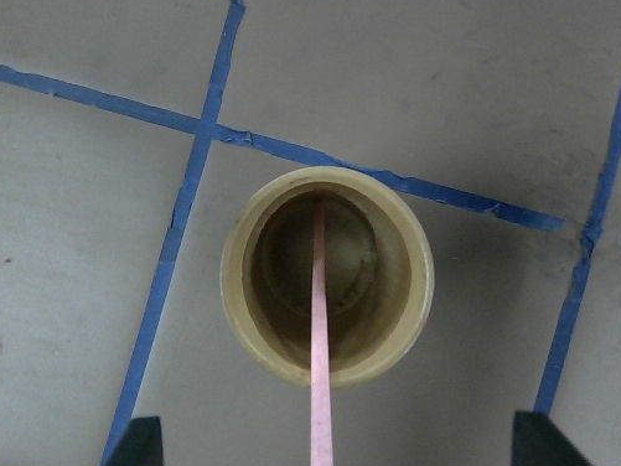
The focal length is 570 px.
Quick one: depth of the spot at pixel (329, 268)?
A: 16 centimeters
B: 33 centimeters
B
Distance of the spot at pixel (352, 46) from camera < 20 centimeters?
A: No
B: Yes
A
Looking at this photo, what's the depth of the spot at pixel (56, 276)?
A: 19 centimeters
B: 34 centimeters
C: 63 centimeters
B
What's the camera depth reading for the spot at pixel (449, 332)?
A: 65 centimeters
B: 34 centimeters
B
